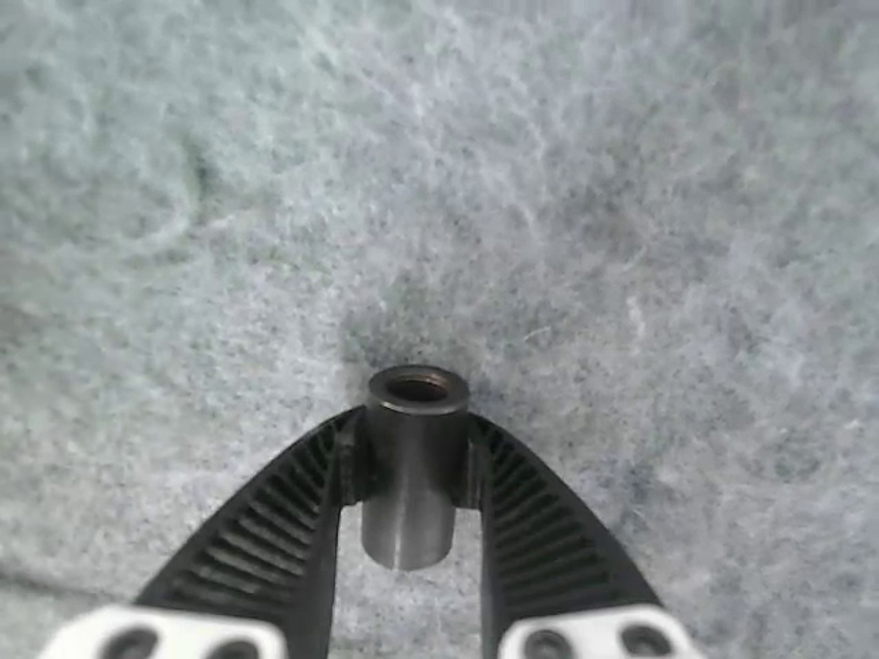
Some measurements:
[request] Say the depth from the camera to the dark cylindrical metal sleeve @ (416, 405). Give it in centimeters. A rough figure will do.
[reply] 11 cm
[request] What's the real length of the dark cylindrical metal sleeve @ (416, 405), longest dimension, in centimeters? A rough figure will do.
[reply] 4 cm
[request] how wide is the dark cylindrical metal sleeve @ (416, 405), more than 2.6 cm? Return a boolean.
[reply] False
